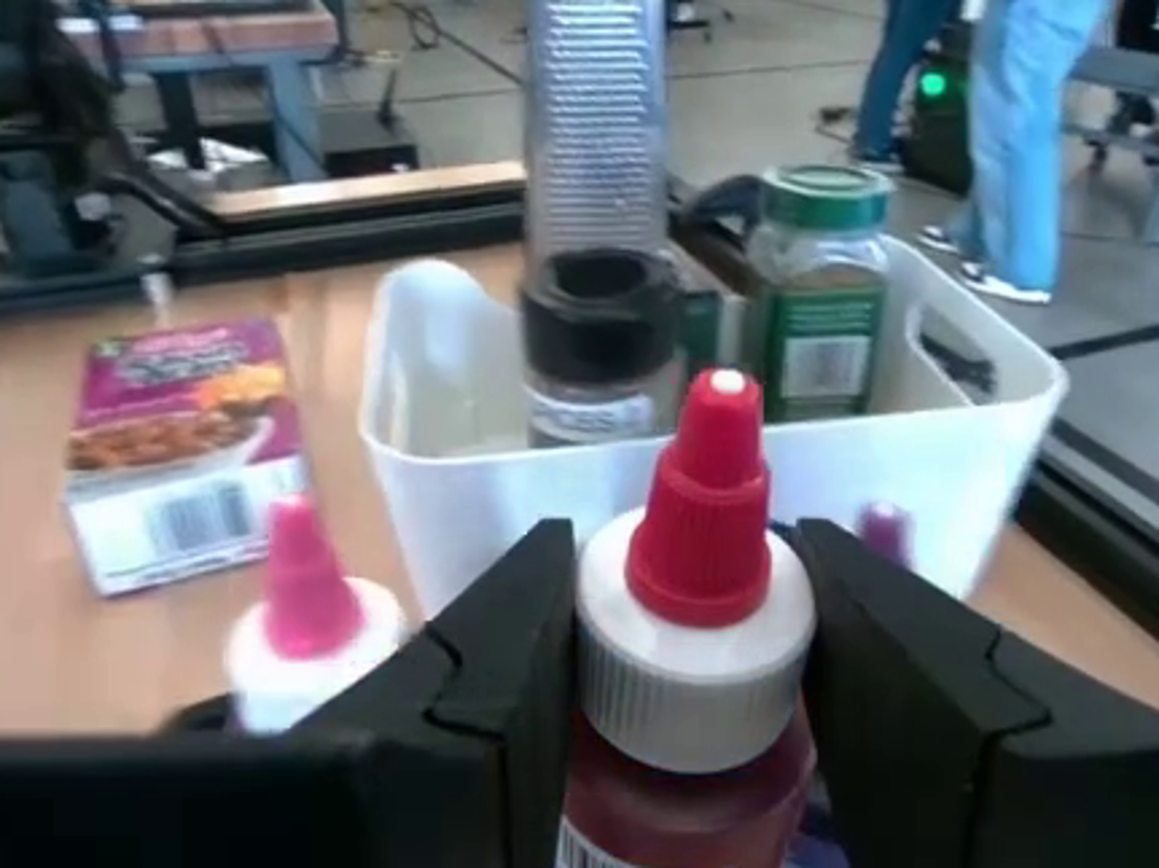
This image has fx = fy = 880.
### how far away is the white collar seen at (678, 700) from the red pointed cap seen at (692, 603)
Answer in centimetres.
0.9 cm

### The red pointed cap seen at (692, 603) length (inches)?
1.0 in

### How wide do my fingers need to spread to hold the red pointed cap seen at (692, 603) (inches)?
0.5 in

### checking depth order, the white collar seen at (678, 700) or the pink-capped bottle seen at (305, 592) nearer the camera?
The white collar

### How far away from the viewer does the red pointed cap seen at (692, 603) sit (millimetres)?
87 mm

